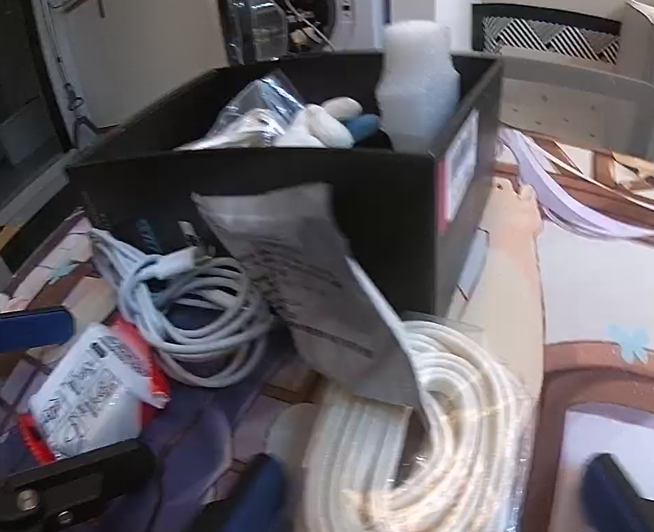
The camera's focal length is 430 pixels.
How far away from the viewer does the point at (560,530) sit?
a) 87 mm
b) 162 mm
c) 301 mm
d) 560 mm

a

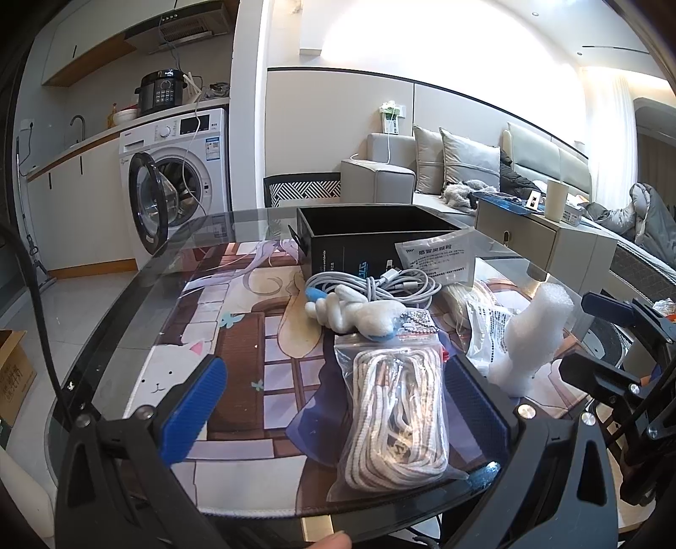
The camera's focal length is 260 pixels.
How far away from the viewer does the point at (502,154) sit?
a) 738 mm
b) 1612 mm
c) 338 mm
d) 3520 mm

b

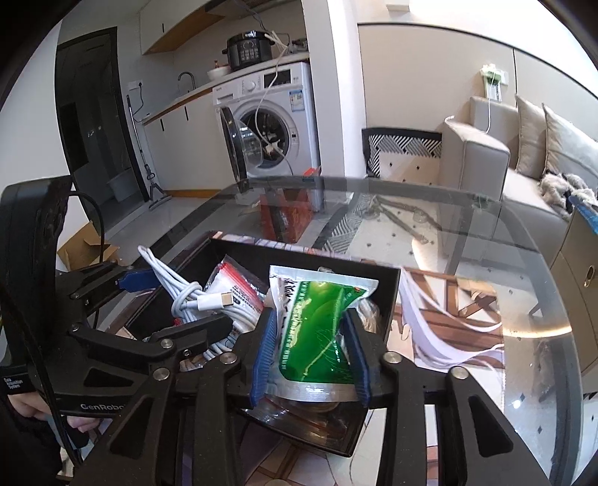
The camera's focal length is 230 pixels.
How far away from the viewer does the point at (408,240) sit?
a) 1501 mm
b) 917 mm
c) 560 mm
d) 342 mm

d

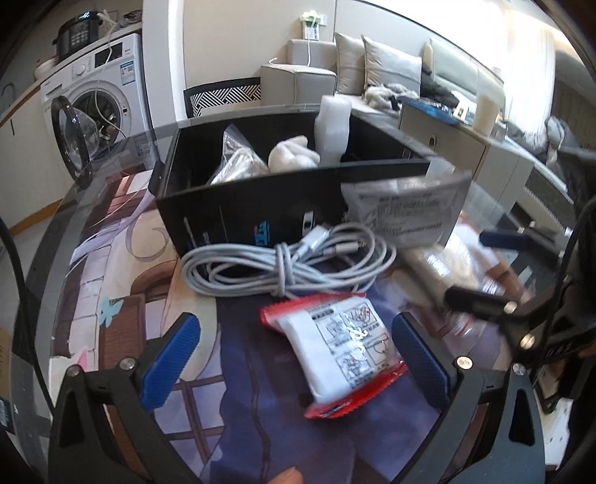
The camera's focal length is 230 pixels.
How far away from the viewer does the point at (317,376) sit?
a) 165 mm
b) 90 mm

b

